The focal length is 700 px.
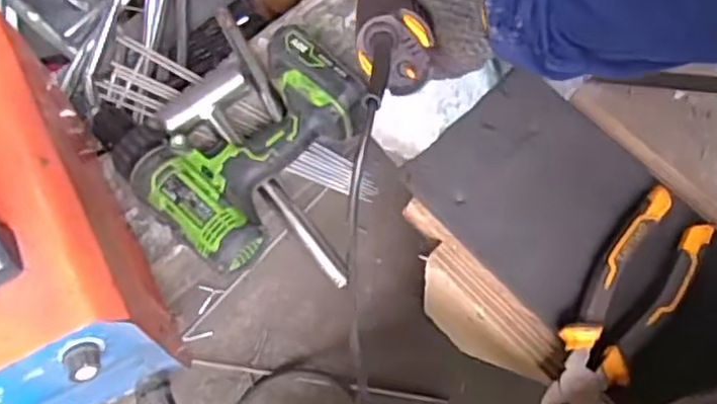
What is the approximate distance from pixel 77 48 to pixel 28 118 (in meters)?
0.47

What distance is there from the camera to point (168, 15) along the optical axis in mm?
1034

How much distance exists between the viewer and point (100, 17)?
3.234 feet

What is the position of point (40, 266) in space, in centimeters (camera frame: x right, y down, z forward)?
(-22.4, 4.6, 48.9)

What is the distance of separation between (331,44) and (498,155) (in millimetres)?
323

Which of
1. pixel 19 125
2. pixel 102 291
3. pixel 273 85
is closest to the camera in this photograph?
pixel 102 291

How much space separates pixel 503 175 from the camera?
1.734ft

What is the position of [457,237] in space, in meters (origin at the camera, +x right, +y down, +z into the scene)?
(0.073, 0.026, 0.519)

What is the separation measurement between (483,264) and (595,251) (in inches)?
3.11

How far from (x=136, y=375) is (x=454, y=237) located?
0.30 meters

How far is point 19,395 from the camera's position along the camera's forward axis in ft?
1.69

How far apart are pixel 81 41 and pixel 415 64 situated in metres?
0.66

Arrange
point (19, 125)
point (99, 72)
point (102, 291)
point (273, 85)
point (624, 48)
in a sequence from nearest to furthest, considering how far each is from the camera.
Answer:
point (624, 48)
point (102, 291)
point (19, 125)
point (273, 85)
point (99, 72)

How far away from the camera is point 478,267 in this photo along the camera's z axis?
51.4 cm

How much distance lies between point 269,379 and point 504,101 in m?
0.40

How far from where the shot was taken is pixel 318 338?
2.559 feet

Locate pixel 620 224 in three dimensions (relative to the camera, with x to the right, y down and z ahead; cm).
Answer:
(18.8, 1.6, 51.1)

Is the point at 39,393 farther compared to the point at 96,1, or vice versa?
the point at 96,1

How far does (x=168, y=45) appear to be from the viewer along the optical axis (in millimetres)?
1042

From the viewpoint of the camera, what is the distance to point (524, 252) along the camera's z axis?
51.3 cm

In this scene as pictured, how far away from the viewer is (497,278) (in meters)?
0.51

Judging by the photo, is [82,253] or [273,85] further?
[273,85]

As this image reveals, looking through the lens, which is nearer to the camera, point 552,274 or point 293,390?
point 552,274
